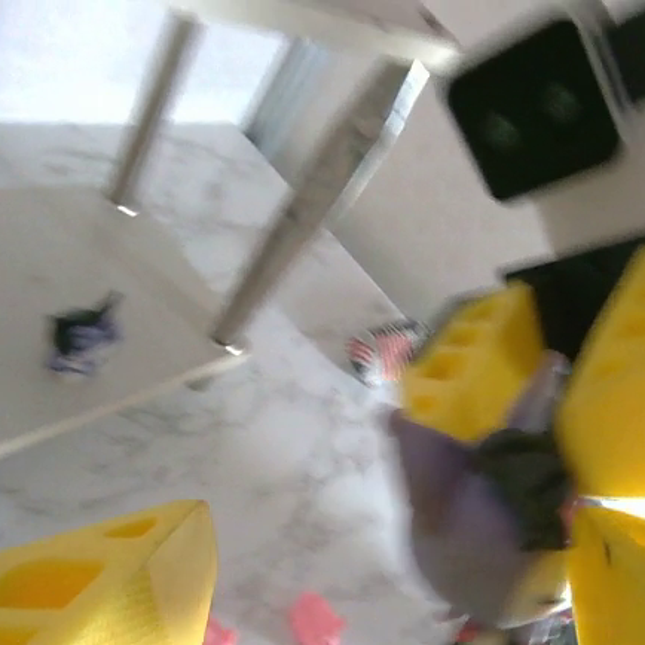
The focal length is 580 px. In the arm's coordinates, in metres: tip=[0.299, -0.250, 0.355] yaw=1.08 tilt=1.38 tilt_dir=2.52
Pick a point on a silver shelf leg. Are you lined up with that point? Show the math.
Silver shelf leg: at (182, 30)
Where the gripper would land if lowered vertically: (391, 535)
Error right in the picture ≈ -0.114 m
Error up in the picture ≈ 0.395 m
Picture right, in the arm's axes = (cos(yaw), sin(yaw)) = (cos(1.08), sin(1.08)) = (0.471, 0.882)
Picture up, in the arm's axes = (-sin(yaw), cos(yaw)) = (-0.882, 0.471)
Move = error right * picture right + error up * picture up = -0.114 * (0.471, 0.882) + 0.395 * (-0.882, 0.471) = (-0.402, 0.085) m
Goal = tip + move = (0.299, -0.250) + (-0.402, 0.085) = (-0.103, -0.165) m
Distance to move = sqrt((-0.402)^2 + 0.085^2) = 0.411 m
Lined up (within 0.02 m)? 0.411 >= 0.02, so no
